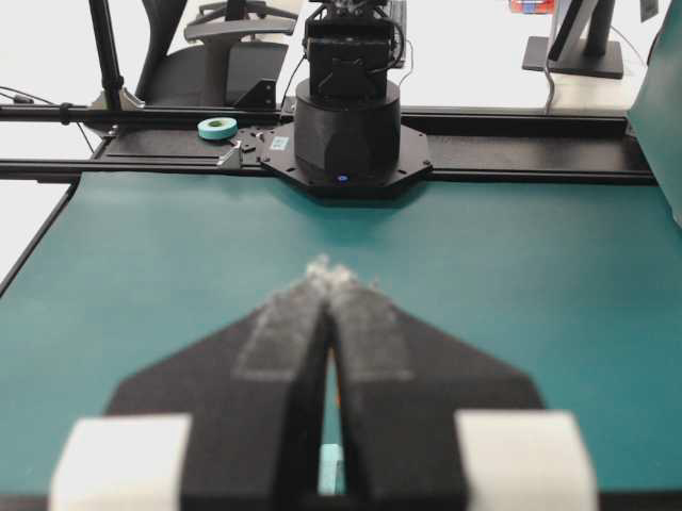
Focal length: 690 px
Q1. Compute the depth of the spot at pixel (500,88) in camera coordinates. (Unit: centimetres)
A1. 110.0 cm

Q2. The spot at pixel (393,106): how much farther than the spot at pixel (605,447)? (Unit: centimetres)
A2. 24.9 cm

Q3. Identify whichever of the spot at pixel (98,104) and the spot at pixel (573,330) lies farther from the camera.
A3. The spot at pixel (98,104)

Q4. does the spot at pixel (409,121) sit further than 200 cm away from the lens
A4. No

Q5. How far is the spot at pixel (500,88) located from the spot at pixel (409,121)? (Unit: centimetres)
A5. 30.0 cm

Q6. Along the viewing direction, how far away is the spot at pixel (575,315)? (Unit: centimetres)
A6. 57.3 cm

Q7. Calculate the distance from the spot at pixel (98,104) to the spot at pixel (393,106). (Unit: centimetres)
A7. 39.9 cm

